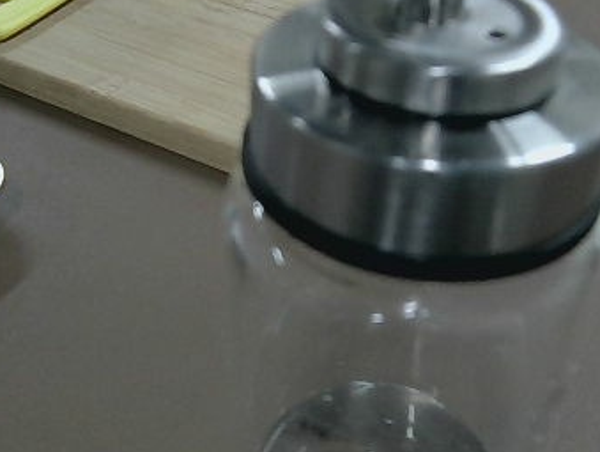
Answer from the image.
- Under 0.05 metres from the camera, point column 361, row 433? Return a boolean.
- False
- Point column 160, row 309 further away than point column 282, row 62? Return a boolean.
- True
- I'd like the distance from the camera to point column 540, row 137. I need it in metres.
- From the lens, point column 540, row 137 is about 0.098 metres away.
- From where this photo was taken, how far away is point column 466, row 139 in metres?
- The estimated depth of point column 466, row 139 from the camera is 0.097 metres.
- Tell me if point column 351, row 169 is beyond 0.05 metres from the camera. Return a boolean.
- True
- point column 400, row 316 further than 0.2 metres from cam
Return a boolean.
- False
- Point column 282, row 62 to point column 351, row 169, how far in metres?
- In the real scene, point column 282, row 62 and point column 351, row 169 are separated by 0.020 metres, point to point.
